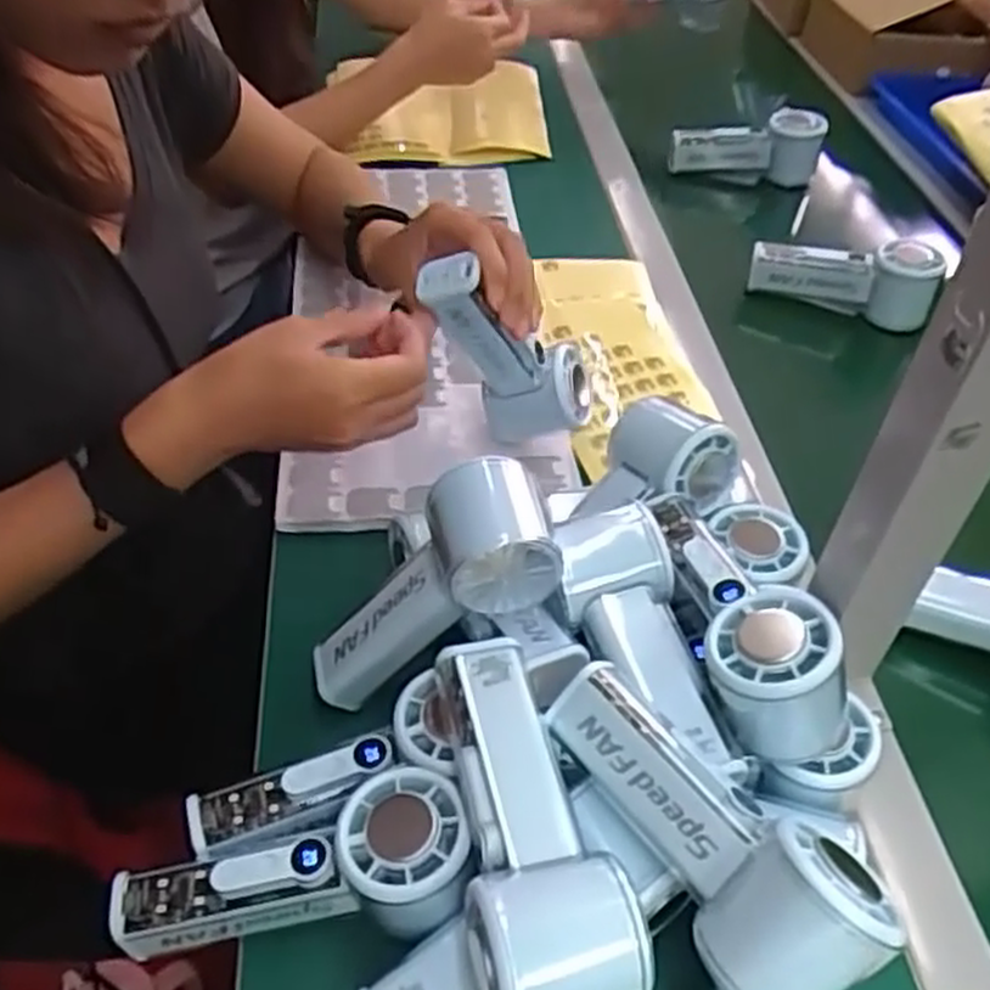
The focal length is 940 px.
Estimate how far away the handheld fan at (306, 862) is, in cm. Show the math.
Opposite edges: (124, 953), (466, 820)
Physical size: about 15.8 cm
Apparent size = sqrt((466 - 124)^2 + (953 - 820)^2) = 367 px
Depth = focal length * physical size / apparent size = 940 * 15.8 / 367 = 40.5 cm
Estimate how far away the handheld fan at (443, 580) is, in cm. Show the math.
Opposite edges: (314, 659), (550, 521)
Physical size: about 13.7 cm
Apparent size = sqrt((550 - 314)^2 + (659 - 521)^2) = 273 px
Depth = focal length * physical size / apparent size = 940 * 13.7 / 273 = 47.2 cm
